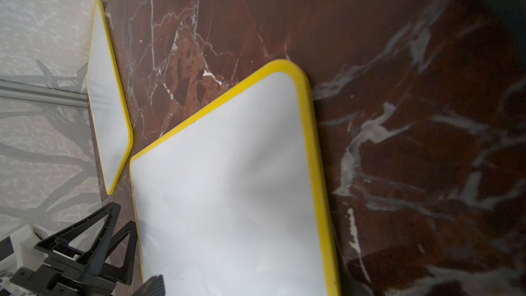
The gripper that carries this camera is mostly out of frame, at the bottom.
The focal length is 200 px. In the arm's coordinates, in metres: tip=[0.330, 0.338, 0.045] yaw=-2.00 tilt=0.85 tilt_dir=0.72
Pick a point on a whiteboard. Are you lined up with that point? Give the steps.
Whiteboard: pixel (232, 218)
Going straight down, the gripper lands at: (288, 260)
Gap right in the image ≈ -0.049 m
Gap up in the image ≈ 0.011 m
Image right, in the arm's axes = (cos(yaw), sin(yaw)) = (cos(-2.00), sin(-2.00)) = (-0.416, -0.909)
Image up, in the arm's axes = (-sin(yaw), cos(yaw)) = (0.909, -0.416)
Move = gap right × image right + gap up × image up = -0.049 × (-0.416, -0.909) + 0.011 × (0.909, -0.416) = (0.030, 0.040) m
Goal = tip + move = (0.330, 0.338) + (0.030, 0.040) = (0.360, 0.378) m
Distance to move = √(0.030² + 0.040²) = 0.050 m
Lined up (within 0.02 m)? 0.050 ≥ 0.02, so no
